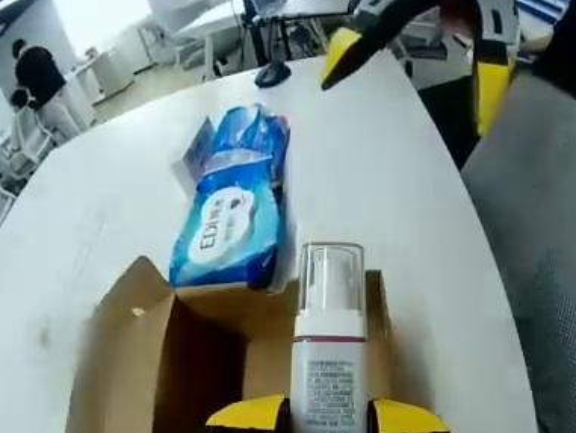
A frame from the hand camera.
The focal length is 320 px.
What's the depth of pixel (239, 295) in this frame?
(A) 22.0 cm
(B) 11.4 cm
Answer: A
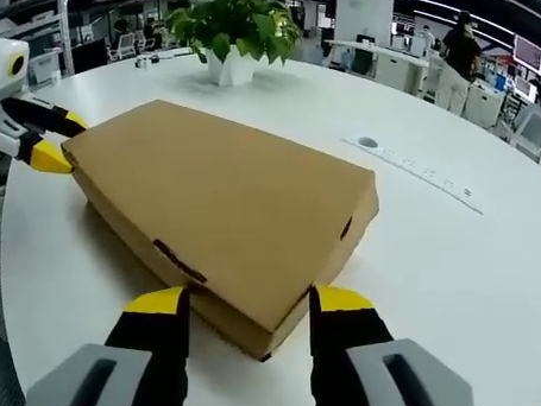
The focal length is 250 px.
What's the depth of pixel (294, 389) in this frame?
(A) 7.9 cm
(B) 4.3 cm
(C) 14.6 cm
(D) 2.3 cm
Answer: C
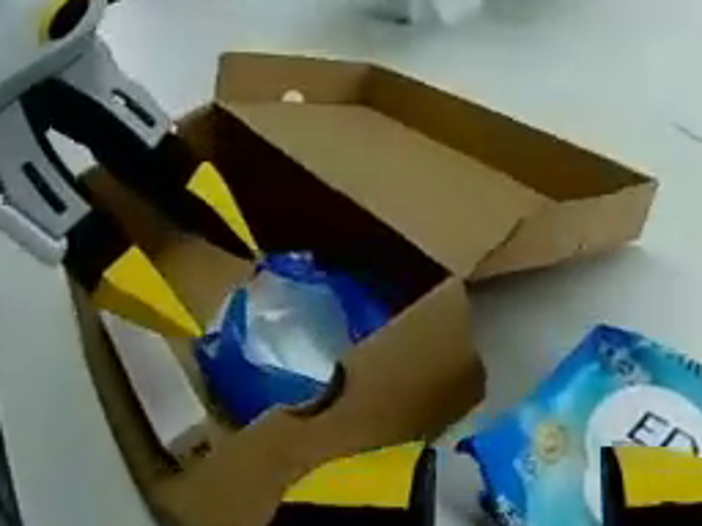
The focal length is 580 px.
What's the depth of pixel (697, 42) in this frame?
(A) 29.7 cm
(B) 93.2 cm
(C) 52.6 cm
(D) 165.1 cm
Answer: C
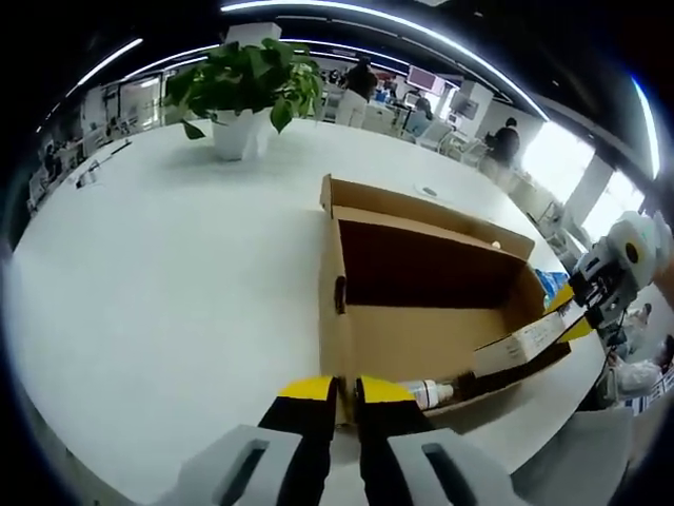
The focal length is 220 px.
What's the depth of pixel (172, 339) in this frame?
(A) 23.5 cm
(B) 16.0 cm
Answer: B
